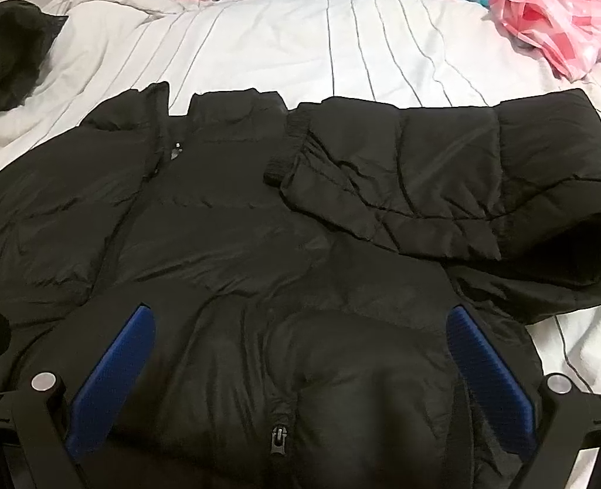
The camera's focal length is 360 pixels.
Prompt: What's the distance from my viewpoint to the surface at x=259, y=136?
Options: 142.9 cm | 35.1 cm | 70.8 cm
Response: 35.1 cm

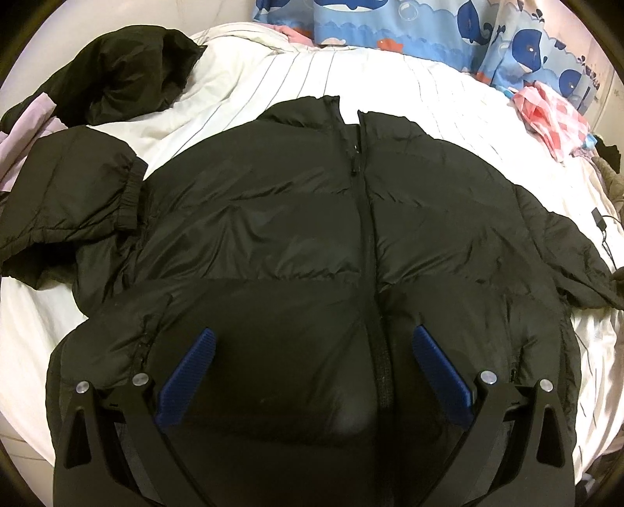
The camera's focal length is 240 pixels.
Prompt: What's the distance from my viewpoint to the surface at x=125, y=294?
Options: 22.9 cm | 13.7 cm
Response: 13.7 cm

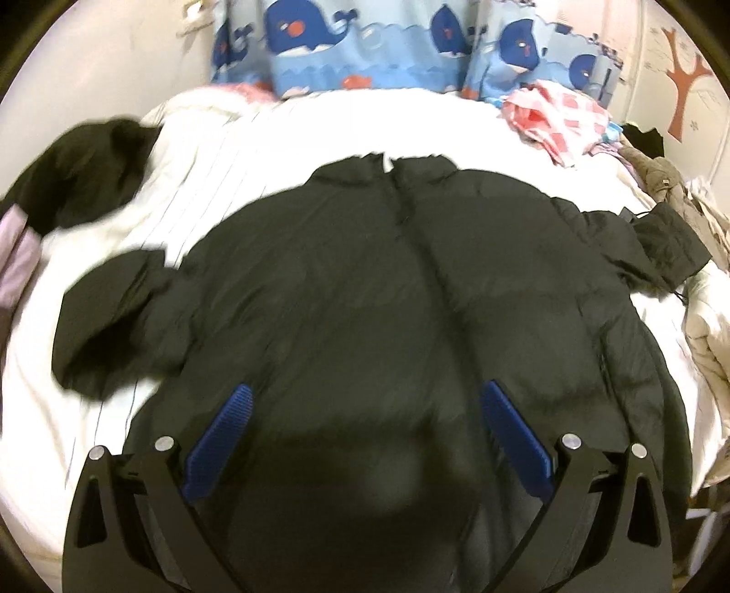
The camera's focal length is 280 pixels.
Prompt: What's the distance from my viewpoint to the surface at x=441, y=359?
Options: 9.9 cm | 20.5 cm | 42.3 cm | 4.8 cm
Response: 20.5 cm

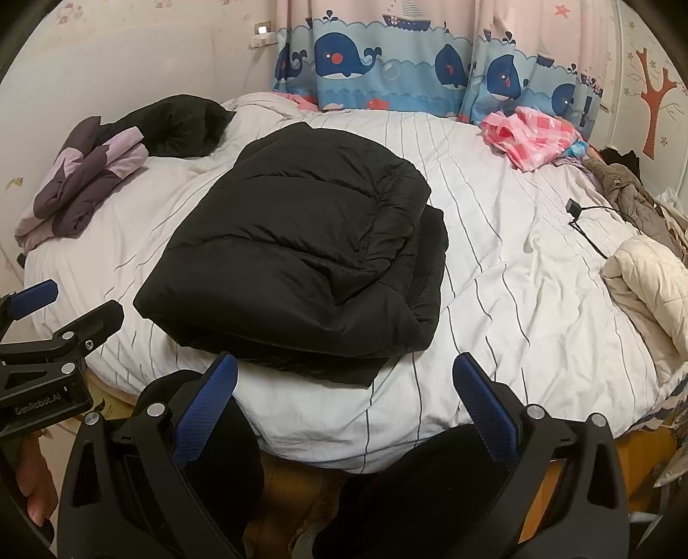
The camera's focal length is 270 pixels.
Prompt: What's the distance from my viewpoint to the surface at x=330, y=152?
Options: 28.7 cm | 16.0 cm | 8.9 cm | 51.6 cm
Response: 28.7 cm

